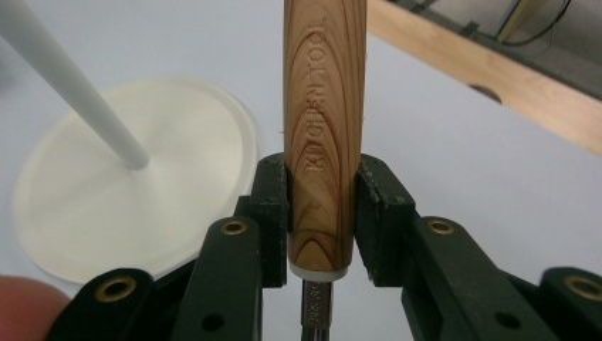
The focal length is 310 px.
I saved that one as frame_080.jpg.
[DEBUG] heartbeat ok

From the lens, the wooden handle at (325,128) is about 8.5 centimetres away.
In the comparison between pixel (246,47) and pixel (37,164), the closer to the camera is pixel (37,164).
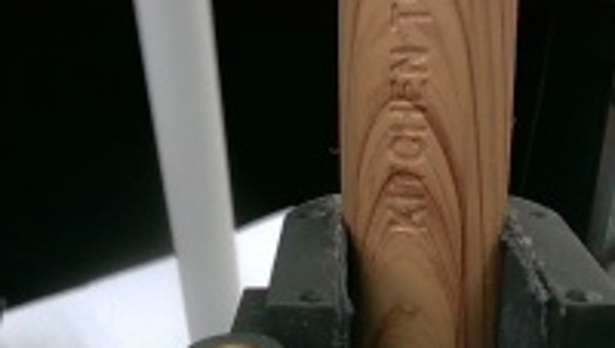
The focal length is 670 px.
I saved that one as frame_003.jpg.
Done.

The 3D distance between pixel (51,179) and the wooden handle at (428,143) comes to 123.5 centimetres.
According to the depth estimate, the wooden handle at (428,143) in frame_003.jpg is 8.5 centimetres from the camera.
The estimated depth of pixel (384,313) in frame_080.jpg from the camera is 20.7 centimetres.
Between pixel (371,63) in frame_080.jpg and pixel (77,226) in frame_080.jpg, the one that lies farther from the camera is pixel (371,63) in frame_080.jpg.
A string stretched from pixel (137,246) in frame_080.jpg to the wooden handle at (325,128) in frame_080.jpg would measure 20.6 centimetres.
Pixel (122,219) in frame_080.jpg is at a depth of 24.2 centimetres.
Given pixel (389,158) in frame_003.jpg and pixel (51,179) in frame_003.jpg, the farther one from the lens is pixel (51,179) in frame_003.jpg.
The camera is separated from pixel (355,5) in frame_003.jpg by 8.7 centimetres.
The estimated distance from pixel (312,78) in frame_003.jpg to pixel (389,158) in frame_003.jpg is 130.8 centimetres.
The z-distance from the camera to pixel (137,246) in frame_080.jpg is 22.9 centimetres.
